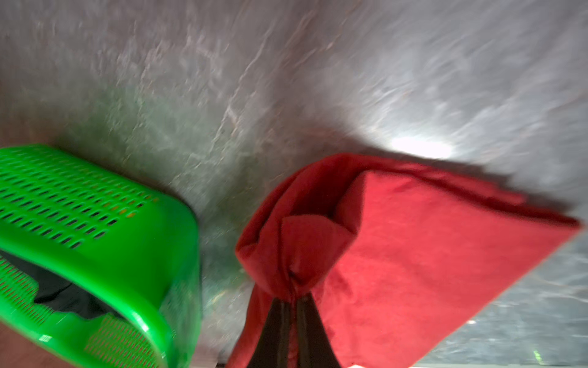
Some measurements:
Operator: What's the depth of the point at (x=452, y=222) in this frame, in millimeters?
Robot: The depth is 133 millimetres.
Operator: Tell me the distance between the point at (x=379, y=109) and the point at (x=272, y=164). Measure in millimeters.
Robot: That's roughly 81 millimetres.
Operator: Let me know the depth of the point at (x=277, y=119). Measure in millimeters.
Robot: Looks like 140 millimetres.
Operator: Compare the depth of the point at (x=94, y=226) and the point at (x=379, y=109). Which is farther?
Robot: That would be the point at (x=94, y=226).
Operator: Is the point at (x=283, y=94) in excess of 200 millimetres from the lens? (yes/no)
Robot: No.
Operator: How far is the point at (x=94, y=226) to the point at (x=452, y=222), in millimeters?
Robot: Roughly 246 millimetres in a straight line.
